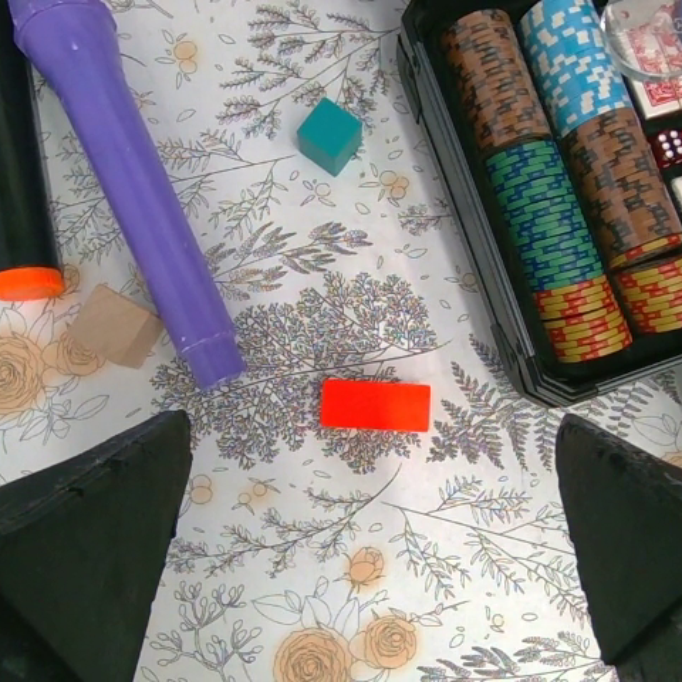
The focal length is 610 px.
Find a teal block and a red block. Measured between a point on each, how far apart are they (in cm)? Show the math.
Teal block: pixel (330, 131), depth: about 31.4 cm
Red block: pixel (375, 405), depth: about 30.7 cm
Difference in the image plane: about 14.2 cm
Depth difference = 31.4 - 30.7 = 0.7 cm
Total distance = sqrt(difference in the image plane^2 + depth difference^2) = sqrt(14.2^2 + 0.7^2) = 14.2 cm
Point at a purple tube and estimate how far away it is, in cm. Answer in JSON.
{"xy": [66, 34], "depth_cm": 29.6}
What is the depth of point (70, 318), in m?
0.323
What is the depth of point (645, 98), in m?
0.322
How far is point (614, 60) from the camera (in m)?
0.308
